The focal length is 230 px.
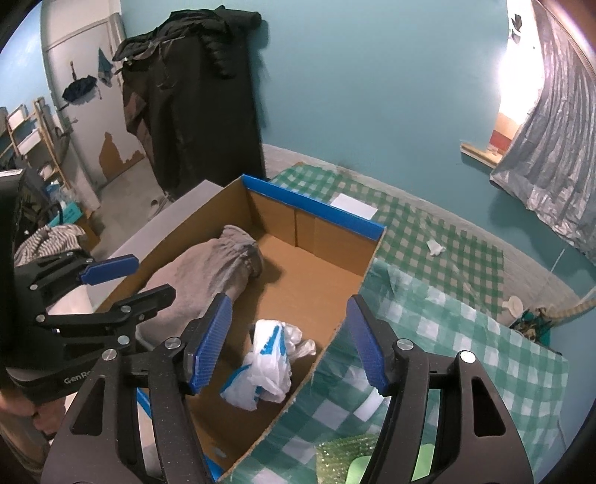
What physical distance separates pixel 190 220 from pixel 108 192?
8.306 ft

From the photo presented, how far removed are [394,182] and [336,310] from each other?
2.711ft

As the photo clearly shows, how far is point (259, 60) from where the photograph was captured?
2.852 feet

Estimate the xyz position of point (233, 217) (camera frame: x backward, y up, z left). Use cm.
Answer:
(-36.1, 3.8, 8.8)

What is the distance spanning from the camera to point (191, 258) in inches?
10.84

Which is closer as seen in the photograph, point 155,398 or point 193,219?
point 155,398

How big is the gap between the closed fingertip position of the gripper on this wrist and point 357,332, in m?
0.044

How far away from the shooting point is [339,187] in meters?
1.032

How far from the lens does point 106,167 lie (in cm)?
198.2

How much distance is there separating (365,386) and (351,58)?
984mm

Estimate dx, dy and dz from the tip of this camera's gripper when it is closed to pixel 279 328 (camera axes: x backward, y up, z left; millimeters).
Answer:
(-89, -51, 10)

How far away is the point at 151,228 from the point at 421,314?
20.89 inches

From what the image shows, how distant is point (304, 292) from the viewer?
326 mm

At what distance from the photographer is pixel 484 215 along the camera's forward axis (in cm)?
69.7

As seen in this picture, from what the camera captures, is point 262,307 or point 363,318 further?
point 262,307

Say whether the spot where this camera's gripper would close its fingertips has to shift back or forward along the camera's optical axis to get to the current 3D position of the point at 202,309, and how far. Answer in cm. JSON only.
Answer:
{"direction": "forward", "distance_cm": 10.7}

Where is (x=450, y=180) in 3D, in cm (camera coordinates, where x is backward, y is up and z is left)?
(-73.4, 24.3, -64.9)

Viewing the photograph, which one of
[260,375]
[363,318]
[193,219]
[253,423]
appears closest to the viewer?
[363,318]

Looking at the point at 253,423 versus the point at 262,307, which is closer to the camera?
the point at 253,423

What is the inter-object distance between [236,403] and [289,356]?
0.073 m

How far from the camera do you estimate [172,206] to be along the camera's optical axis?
0.478 m

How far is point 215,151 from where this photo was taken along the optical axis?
1.036m

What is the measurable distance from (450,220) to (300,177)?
742 millimetres

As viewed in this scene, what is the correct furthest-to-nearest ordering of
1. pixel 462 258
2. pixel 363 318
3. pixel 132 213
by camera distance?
pixel 132 213
pixel 462 258
pixel 363 318

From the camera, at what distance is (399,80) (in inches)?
24.00

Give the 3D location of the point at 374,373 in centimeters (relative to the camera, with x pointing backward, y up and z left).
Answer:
(-7.2, -5.0, -3.3)

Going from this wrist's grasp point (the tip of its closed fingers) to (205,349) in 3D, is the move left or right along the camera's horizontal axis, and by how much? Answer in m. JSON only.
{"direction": "left", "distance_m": 0.033}
